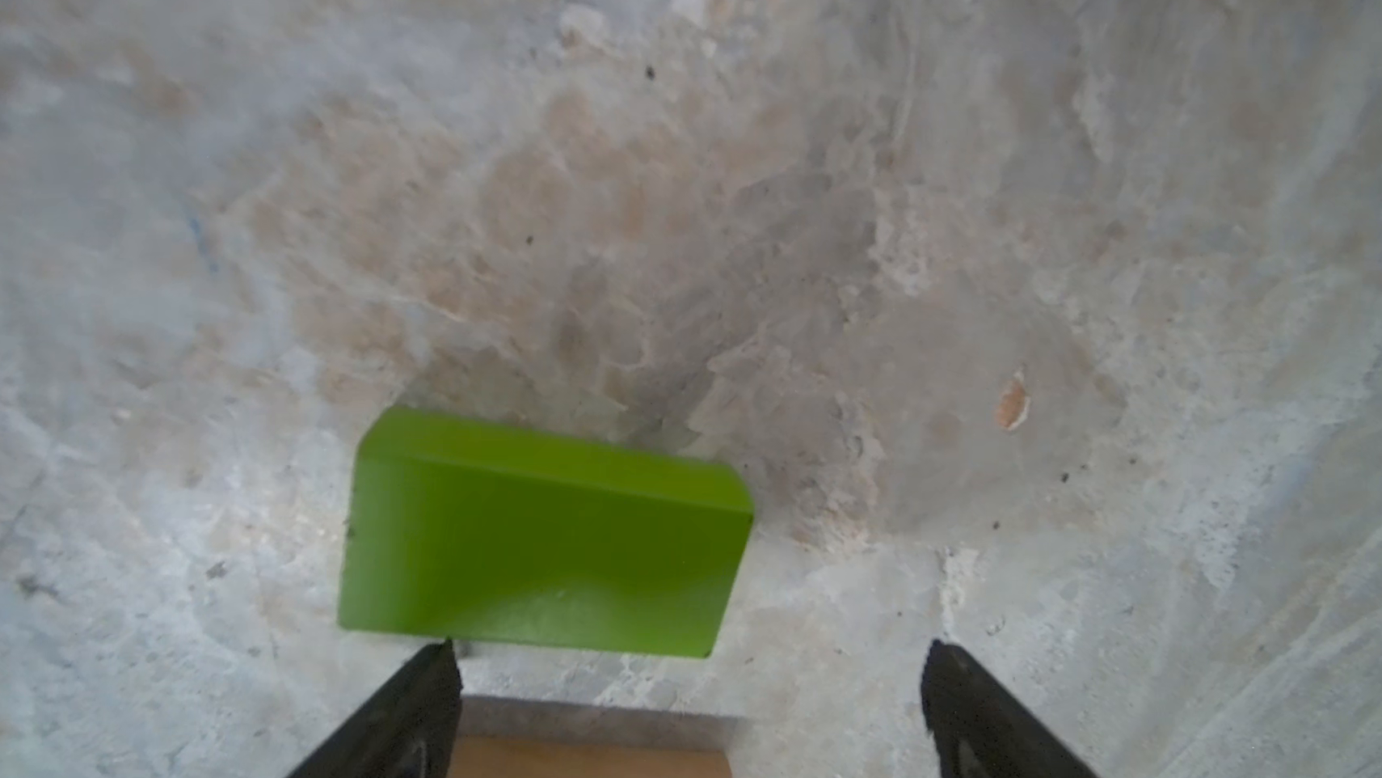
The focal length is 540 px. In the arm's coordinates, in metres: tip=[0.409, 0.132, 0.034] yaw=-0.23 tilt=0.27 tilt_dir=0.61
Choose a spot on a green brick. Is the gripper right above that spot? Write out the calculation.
Green brick: at (543, 532)
Going straight down, the gripper lands at: (678, 670)
Offset right in the image: about -0.022 m
Offset up in the image: about 0.028 m
Image right, in the arm's axes = (cos(yaw), sin(yaw)) = (cos(-0.23), sin(-0.23)) = (0.974, -0.228)
Image up, in the arm's axes = (-sin(yaw), cos(yaw)) = (0.228, 0.974)
Move = offset right * image right + offset up * image up = -0.022 * (0.974, -0.228) + 0.028 * (0.228, 0.974) = (-0.015, 0.032) m
Goal = tip + move = (0.409, 0.132) + (-0.015, 0.032) = (0.394, 0.164) m
Length of the move = sqrt((-0.015)^2 + 0.032^2) = 0.035 m
Lined up (within 0.02 m)? 0.035 >= 0.02, so no
